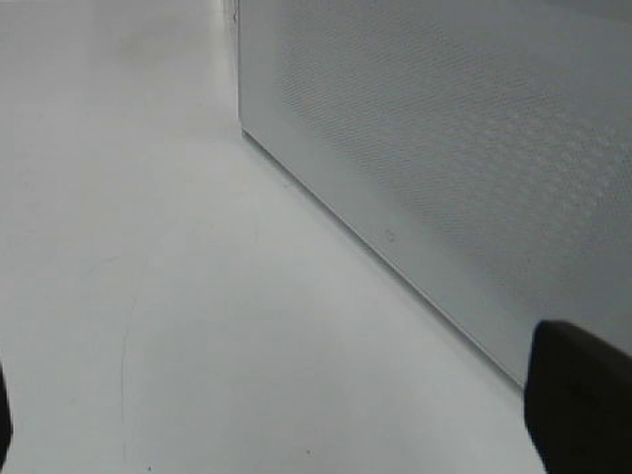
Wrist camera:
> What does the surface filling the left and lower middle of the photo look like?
smooth and whitish, with faint marks
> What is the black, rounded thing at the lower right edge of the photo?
It is most likely one of the gripper's own fingers.
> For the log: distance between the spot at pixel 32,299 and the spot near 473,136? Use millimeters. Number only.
306
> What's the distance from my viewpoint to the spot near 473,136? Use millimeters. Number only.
348
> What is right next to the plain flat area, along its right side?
a grey panel with a dotted texture
